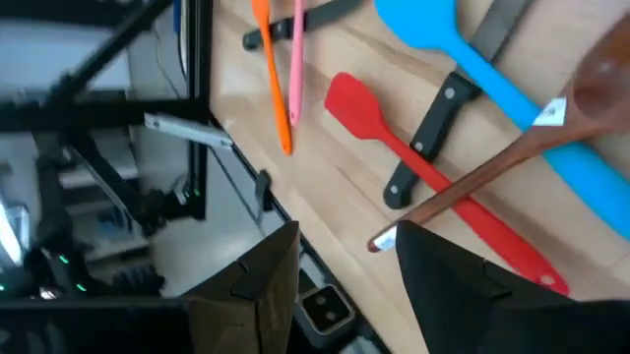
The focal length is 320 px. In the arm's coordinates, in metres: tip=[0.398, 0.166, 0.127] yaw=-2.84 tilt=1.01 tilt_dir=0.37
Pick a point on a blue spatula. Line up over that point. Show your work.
Blue spatula: pixel (418, 19)
Spot straight below the gripper: (510, 171)
Gap right in the picture: about -0.076 m
Gap up in the picture: about 0.073 m
Picture right, in the arm's axes = (cos(yaw), sin(yaw)) = (cos(-2.84), sin(-2.84)) = (-0.955, -0.297)
Picture up, in the arm's axes = (-sin(yaw), cos(yaw)) = (0.297, -0.955)
Move = gap right * picture right + gap up * picture up = -0.076 * (-0.955, -0.297) + 0.073 * (0.297, -0.955) = (0.094, -0.047) m
New position = tip + move = (0.398, 0.166) + (0.094, -0.047) = (0.492, 0.119) m
Distance to move = sqrt(0.094^2 + (-0.047)^2) = 0.105 m
Lined up already (within 0.02 m)? 0.105 >= 0.02, so no
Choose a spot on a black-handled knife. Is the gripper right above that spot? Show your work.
Black-handled knife: pixel (460, 91)
Spot straight below the gripper: (510, 171)
Gap right in the picture: about -0.041 m
Gap up in the picture: about 0.034 m
Picture right, in the arm's axes = (cos(yaw), sin(yaw)) = (cos(-2.84), sin(-2.84)) = (-0.955, -0.297)
Picture up, in the arm's axes = (-sin(yaw), cos(yaw)) = (0.297, -0.955)
Move = gap right * picture right + gap up * picture up = -0.041 * (-0.955, -0.297) + 0.034 * (0.297, -0.955) = (0.049, -0.020) m
New position = tip + move = (0.398, 0.166) + (0.049, -0.020) = (0.447, 0.146) m
Distance to move = sqrt(0.049^2 + (-0.020)^2) = 0.053 m
Lined up (within 0.02 m)? 0.053 >= 0.02, so no
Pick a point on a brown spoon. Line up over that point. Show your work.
Brown spoon: pixel (589, 112)
Spot straight below the gripper: (510, 171)
Gap right in the picture: about 0.023 m
Gap up in the picture: about 0.034 m
Picture right, in the arm's axes = (cos(yaw), sin(yaw)) = (cos(-2.84), sin(-2.84)) = (-0.955, -0.297)
Picture up, in the arm's axes = (-sin(yaw), cos(yaw)) = (0.297, -0.955)
Move = gap right * picture right + gap up * picture up = 0.023 * (-0.955, -0.297) + 0.034 * (0.297, -0.955) = (-0.012, -0.039) m
New position = tip + move = (0.398, 0.166) + (-0.012, -0.039) = (0.386, 0.127) m
Distance to move = sqrt((-0.012)^2 + (-0.039)^2) = 0.041 m
Lined up already (within 0.02 m)? 0.041 >= 0.02, so no
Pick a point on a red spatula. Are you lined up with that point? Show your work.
Red spatula: pixel (350, 103)
Spot straight below the gripper: (510, 171)
Gap right in the picture: about -0.125 m
Gap up in the picture: about 0.015 m
Picture right, in the arm's axes = (cos(yaw), sin(yaw)) = (cos(-2.84), sin(-2.84)) = (-0.955, -0.297)
Picture up, in the arm's axes = (-sin(yaw), cos(yaw)) = (0.297, -0.955)
Move = gap right * picture right + gap up * picture up = -0.125 * (-0.955, -0.297) + 0.015 * (0.297, -0.955) = (0.124, 0.023) m
New position = tip + move = (0.398, 0.166) + (0.124, 0.023) = (0.522, 0.189) m
Distance to move = sqrt(0.124^2 + 0.023^2) = 0.126 m
Lined up (within 0.02 m)? 0.126 >= 0.02, so no
